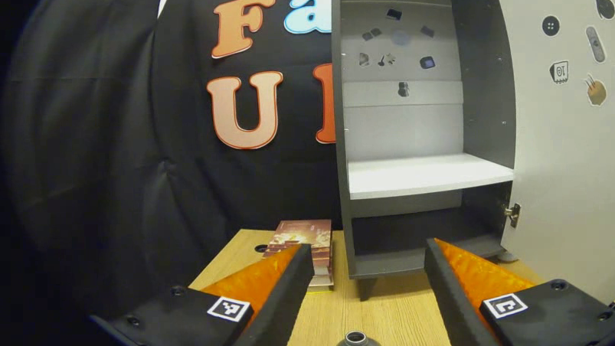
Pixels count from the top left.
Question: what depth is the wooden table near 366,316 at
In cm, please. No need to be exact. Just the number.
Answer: 46

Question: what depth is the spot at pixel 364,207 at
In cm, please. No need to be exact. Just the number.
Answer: 67

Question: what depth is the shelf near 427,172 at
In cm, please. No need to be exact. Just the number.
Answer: 47

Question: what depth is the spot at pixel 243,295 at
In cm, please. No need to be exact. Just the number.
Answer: 10

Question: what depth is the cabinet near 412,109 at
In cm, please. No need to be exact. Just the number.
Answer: 62

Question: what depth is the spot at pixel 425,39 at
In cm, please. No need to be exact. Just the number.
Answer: 55

